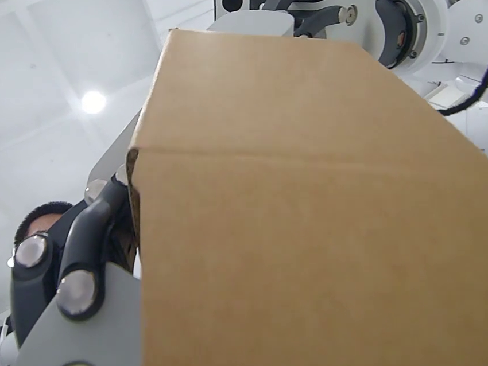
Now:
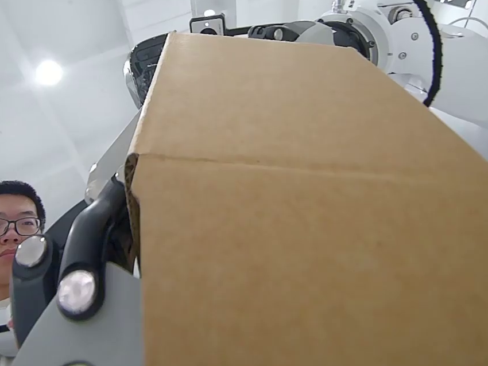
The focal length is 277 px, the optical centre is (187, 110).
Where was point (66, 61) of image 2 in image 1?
[108, 89]
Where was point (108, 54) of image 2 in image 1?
[146, 81]
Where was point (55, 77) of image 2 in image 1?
[99, 105]
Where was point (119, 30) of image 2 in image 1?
[155, 56]
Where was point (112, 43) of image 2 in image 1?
[150, 69]
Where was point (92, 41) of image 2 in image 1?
[131, 68]
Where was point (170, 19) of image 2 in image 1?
hidden
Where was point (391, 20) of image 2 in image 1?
moved
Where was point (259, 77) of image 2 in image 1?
moved
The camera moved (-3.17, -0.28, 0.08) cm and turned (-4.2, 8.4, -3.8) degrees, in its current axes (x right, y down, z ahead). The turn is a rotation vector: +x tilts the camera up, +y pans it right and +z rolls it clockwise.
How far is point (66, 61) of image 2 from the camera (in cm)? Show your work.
Match in image 1: (108, 89)
Lens distortion: small
Corrected for the turn = (108, 89) rotated by (4.2, -8.4, 3.8) degrees = (63, 60)
Parallax in x = 63 - 66 = -3 px, too small to triangulate
Depth ≈ 392.4 cm
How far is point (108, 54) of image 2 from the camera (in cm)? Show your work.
Match in image 1: (146, 81)
Lens distortion: small
Corrected for the turn = (146, 81) rotated by (4.2, -8.4, 3.8) degrees = (105, 55)
Parallax in x = 105 - 108 = -3 px, too small to triangulate
Depth ≈ 410.1 cm
